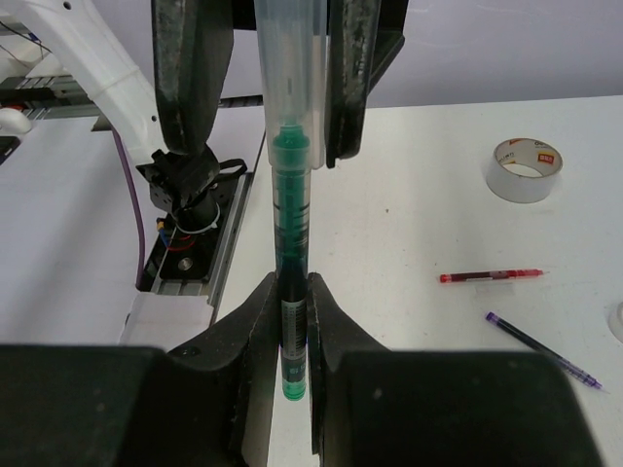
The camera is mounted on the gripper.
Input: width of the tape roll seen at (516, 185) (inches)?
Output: Approx. 3.2 inches.
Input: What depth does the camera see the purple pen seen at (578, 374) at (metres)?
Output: Approx. 0.367 metres.
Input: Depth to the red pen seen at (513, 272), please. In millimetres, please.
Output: Approx. 443 millimetres.
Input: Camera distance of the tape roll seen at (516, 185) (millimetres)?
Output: Approx. 493 millimetres.
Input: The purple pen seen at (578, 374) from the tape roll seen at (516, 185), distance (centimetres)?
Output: Approx. 23.8 centimetres.
